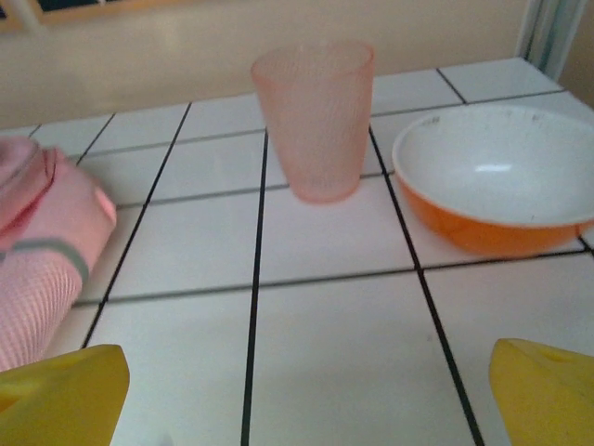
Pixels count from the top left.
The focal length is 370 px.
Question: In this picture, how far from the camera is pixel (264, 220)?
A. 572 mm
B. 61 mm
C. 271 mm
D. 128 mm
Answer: C. 271 mm

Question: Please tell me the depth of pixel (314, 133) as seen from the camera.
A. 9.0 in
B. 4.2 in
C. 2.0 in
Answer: A. 9.0 in

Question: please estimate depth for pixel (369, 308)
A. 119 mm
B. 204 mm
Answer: B. 204 mm

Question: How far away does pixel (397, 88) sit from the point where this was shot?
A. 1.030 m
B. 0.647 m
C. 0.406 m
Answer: C. 0.406 m

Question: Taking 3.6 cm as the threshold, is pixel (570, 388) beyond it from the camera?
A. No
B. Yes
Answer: B. Yes

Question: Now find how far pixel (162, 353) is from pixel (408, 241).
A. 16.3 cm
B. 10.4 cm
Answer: A. 16.3 cm

